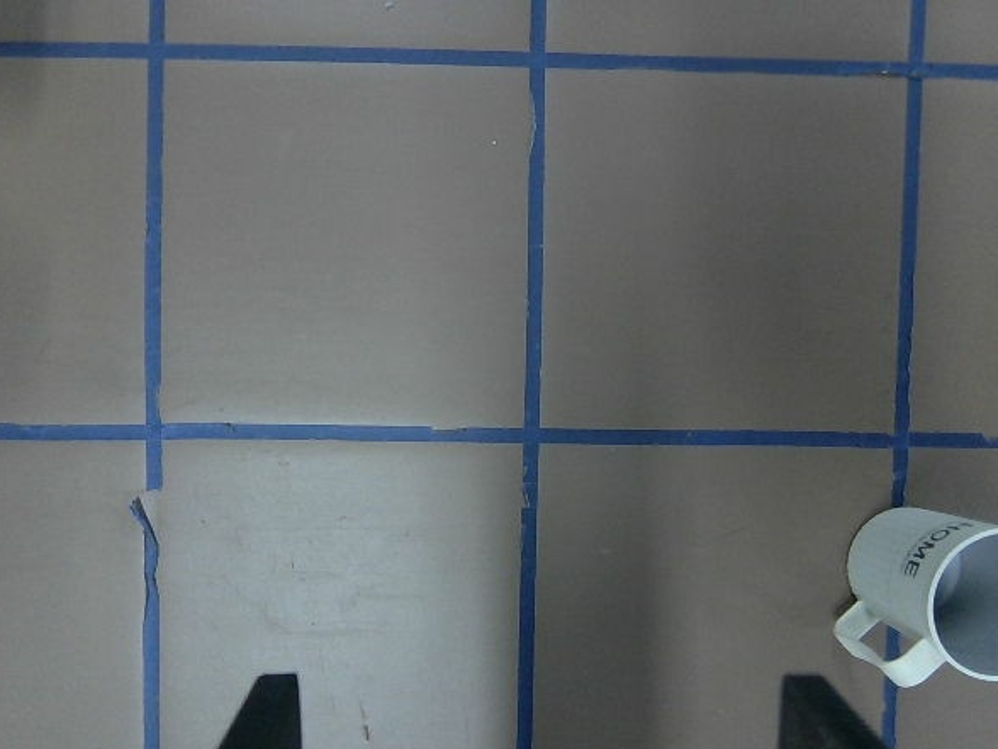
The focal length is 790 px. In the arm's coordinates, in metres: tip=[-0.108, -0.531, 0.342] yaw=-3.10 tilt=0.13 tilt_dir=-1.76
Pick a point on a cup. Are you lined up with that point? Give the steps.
Cup: pixel (930, 573)
Going straight down, the gripper lands at: (481, 508)
Gap right in the picture ≈ 0.238 m
Gap up in the picture ≈ -0.030 m
Picture right, in the arm's axes = (cos(yaw), sin(yaw)) = (cos(-3.10), sin(-3.10)) = (-0.999, -0.042)
Picture up, in the arm's axes = (-sin(yaw), cos(yaw)) = (0.042, -0.999)
Move = gap right × picture right + gap up × picture up = 0.238 × (-0.999, -0.042) + (-0.030) × (0.042, -0.999) = (-0.239, 0.020) m
Target = tip + move = (-0.108, -0.531) + (-0.239, 0.020) = (-0.347, -0.511) m
Length of the move = √((-0.239)² + 0.020²) = 0.240 m
Lined up (within 0.02 m)? 0.240 ≥ 0.02, so no
